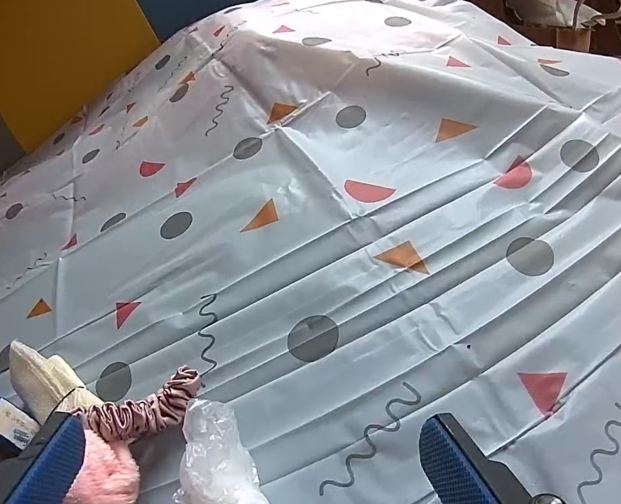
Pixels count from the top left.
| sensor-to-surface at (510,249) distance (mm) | 237 |
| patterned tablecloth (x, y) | (390,263) |
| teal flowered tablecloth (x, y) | Not in frame. |
